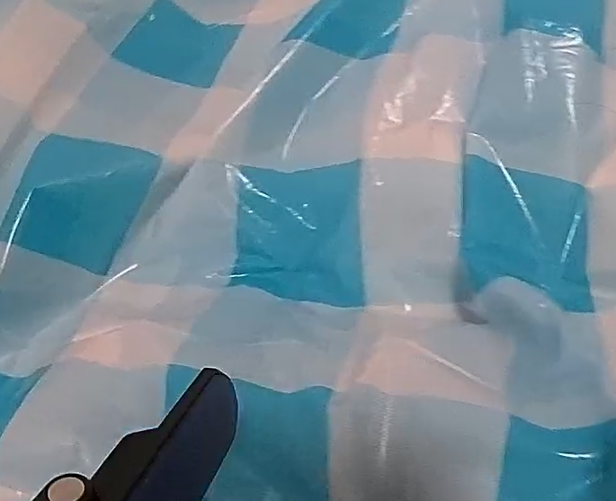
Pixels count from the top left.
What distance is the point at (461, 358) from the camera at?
6.2 in

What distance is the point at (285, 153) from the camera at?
8.7 in

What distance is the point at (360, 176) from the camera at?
8.0 in

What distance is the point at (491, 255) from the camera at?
6.9 in

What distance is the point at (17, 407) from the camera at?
6.6 in

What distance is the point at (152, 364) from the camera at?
6.8 in

